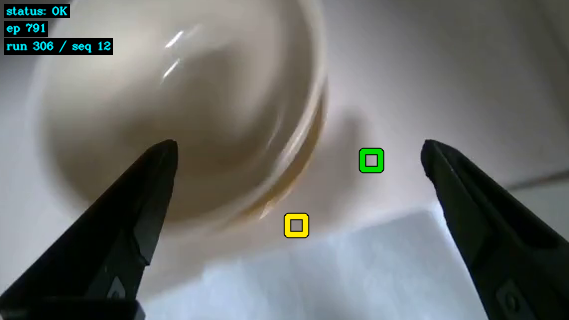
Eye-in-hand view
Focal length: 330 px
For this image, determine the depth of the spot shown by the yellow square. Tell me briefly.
The spot shown by the yellow square sits about 19 inches away.
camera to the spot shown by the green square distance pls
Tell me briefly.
It's about 18 inches away.
